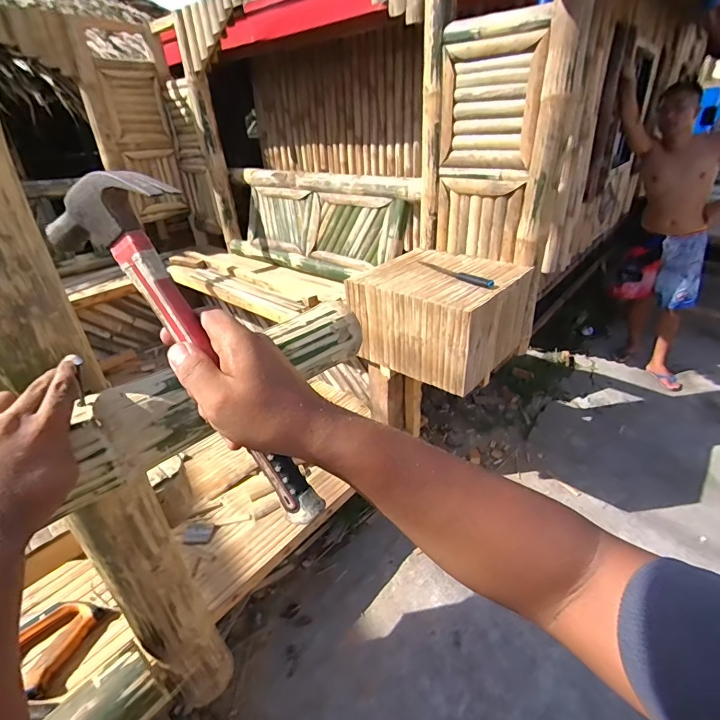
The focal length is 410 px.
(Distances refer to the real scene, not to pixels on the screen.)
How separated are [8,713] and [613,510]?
6.511 feet

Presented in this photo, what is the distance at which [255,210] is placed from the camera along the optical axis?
2.450 meters

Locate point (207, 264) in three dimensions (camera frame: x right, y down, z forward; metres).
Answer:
(-0.905, -0.570, 2.464)

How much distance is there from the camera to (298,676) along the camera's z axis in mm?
1272

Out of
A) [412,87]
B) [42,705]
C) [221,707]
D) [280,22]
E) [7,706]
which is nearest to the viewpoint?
[7,706]

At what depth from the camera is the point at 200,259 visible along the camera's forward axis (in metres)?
2.472

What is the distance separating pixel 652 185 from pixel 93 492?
8.682ft

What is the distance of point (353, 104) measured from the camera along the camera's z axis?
2.453 m

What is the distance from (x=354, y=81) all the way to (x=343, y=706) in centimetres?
286.2

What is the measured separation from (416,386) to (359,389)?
38.5 cm

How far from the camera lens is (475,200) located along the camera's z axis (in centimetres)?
146.3

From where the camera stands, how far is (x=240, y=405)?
0.254 m

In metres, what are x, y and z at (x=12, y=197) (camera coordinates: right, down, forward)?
(-0.294, -0.138, 0.354)

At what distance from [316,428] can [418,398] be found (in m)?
1.514

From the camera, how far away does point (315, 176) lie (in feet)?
6.667

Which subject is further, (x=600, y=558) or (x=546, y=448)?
(x=546, y=448)

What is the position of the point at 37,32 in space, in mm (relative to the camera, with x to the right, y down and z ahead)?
(-1554, -1580, 2005)

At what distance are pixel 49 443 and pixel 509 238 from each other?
1446 mm

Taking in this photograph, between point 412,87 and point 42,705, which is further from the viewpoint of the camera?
point 412,87

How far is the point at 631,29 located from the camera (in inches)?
65.35

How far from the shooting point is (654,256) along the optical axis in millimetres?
2232

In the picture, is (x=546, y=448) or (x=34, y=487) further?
(x=546, y=448)

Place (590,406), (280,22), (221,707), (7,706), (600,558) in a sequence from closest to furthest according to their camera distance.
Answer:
(7,706) → (600,558) → (221,707) → (280,22) → (590,406)
